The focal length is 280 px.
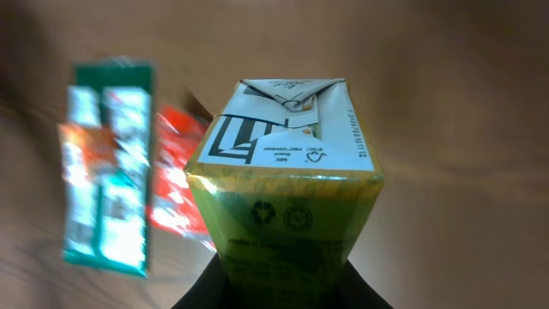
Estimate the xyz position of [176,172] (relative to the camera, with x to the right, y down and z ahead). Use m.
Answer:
(-0.111, 0.023, 0.323)

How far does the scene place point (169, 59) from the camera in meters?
0.372

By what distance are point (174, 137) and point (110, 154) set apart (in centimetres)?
11.3

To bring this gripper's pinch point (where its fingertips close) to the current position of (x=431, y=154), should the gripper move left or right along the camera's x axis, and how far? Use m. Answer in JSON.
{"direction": "right", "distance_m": 0.172}

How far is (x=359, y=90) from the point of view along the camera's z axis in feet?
1.030

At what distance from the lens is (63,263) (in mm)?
437

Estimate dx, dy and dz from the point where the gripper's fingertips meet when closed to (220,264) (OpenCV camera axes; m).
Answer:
(-0.013, -0.007, -0.024)

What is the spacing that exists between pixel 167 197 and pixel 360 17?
30.2cm

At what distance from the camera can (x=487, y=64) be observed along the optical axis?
0.282m

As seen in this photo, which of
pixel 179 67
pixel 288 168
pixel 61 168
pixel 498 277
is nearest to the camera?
pixel 288 168

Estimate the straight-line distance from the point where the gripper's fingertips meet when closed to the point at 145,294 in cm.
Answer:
39.6

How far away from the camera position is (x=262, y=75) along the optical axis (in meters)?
0.341

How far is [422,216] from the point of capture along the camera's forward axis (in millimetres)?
304

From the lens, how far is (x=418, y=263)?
0.307 meters

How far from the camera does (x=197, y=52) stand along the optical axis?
0.361 meters

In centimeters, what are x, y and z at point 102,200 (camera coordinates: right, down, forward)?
(-24.2, 6.7, 39.5)

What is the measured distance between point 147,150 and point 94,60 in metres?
0.160

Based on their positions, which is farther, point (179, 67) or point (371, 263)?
point (179, 67)

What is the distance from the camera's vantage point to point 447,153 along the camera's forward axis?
0.295 m

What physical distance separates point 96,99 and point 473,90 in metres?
0.473

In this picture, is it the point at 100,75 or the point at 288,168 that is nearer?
the point at 288,168

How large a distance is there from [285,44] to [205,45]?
0.344 feet

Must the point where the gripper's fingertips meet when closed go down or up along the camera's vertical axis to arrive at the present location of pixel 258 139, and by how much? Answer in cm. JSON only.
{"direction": "up", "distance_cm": 3.8}

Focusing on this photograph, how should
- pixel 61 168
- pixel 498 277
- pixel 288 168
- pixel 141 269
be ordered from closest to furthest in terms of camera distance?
pixel 288 168 → pixel 498 277 → pixel 141 269 → pixel 61 168

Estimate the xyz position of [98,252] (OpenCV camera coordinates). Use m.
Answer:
(-0.254, 0.145, 0.403)

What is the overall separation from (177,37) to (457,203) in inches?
15.35
